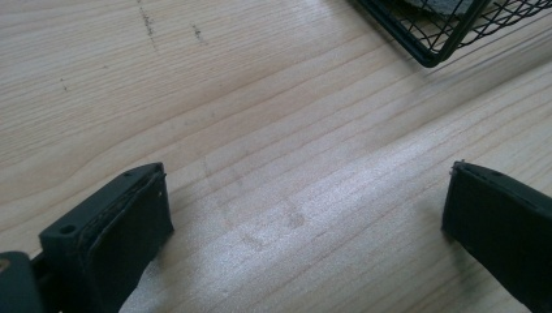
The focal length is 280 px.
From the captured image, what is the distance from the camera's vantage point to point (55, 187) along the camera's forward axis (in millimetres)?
104

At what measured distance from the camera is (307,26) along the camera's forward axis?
141 millimetres

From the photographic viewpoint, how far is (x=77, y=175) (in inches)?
4.18

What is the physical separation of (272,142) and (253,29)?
65 millimetres

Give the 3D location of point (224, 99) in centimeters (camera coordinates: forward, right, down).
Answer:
(12.1, -2.2, -2.4)

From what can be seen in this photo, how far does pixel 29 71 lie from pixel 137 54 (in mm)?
49

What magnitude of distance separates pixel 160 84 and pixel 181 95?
1.2cm

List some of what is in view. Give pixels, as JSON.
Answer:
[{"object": "wire basket", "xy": [430, 39]}]

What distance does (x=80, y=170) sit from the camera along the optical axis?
107mm

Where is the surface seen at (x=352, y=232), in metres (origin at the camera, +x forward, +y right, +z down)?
(0.096, 0.026, 0.026)

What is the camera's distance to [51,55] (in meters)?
0.133

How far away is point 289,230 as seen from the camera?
9.7cm

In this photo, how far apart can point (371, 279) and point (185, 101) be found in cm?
9.9

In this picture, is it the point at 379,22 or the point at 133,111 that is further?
the point at 379,22

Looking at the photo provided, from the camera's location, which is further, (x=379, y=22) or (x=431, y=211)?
(x=379, y=22)

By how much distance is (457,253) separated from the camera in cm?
9.3

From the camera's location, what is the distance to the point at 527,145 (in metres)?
0.110
